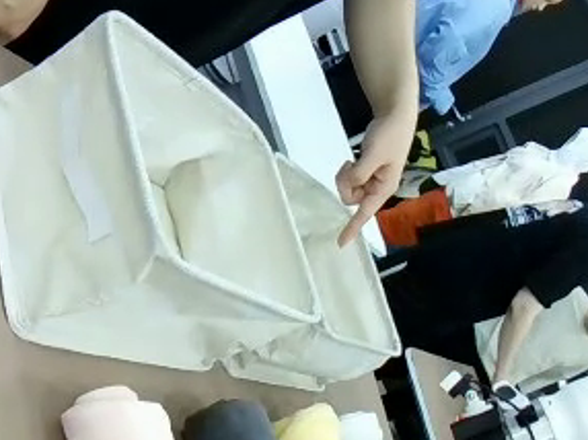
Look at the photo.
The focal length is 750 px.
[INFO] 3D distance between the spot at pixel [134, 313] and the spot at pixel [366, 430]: 0.473 metres
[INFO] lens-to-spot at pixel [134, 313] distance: 0.517 metres
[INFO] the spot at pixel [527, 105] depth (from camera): 4.220 metres
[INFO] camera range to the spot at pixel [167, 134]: 0.692 metres
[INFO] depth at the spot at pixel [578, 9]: 4.172 metres
